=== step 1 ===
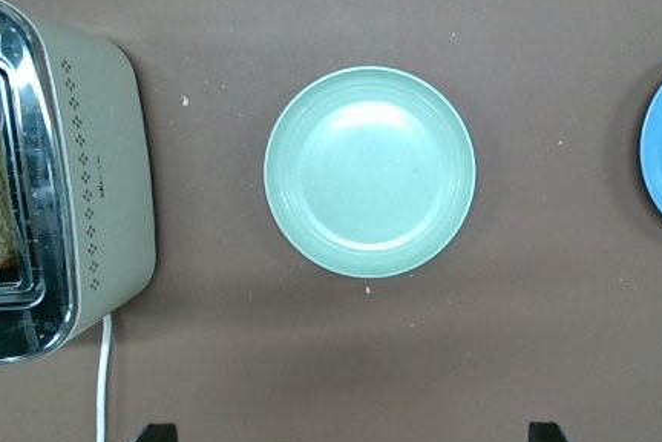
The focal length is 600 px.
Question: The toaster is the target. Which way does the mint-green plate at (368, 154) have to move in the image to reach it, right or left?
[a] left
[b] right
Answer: [a] left

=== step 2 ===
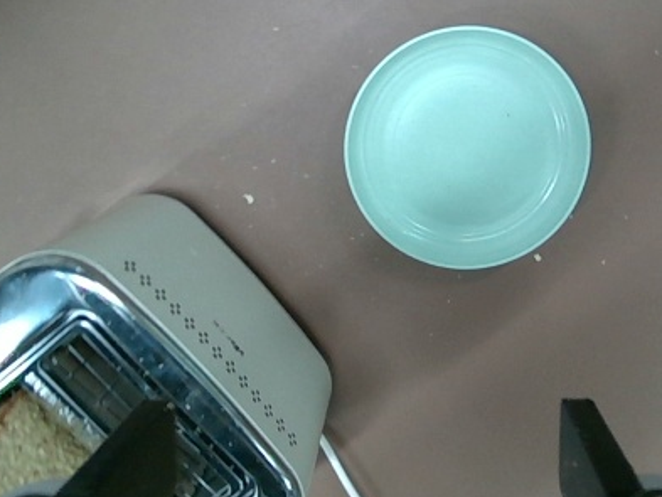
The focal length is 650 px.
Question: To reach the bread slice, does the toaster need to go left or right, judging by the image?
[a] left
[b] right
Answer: [a] left

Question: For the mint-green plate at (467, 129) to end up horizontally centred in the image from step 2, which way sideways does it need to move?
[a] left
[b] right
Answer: [a] left

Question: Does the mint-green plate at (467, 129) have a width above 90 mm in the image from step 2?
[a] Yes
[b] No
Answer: [a] Yes

